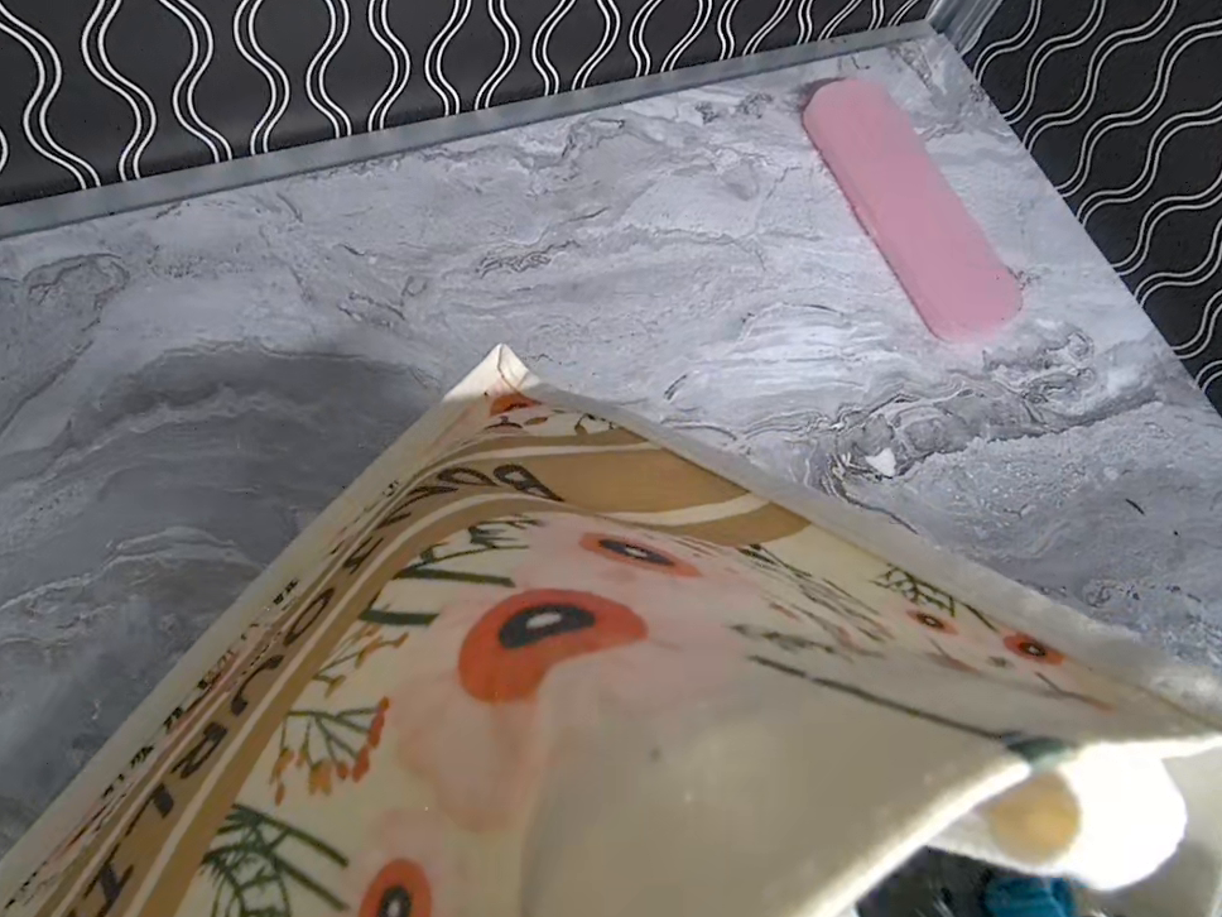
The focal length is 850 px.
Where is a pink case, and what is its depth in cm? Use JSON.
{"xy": [923, 230], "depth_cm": 63.3}
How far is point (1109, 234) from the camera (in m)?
0.714
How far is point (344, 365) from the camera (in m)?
0.498
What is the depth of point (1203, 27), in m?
0.611
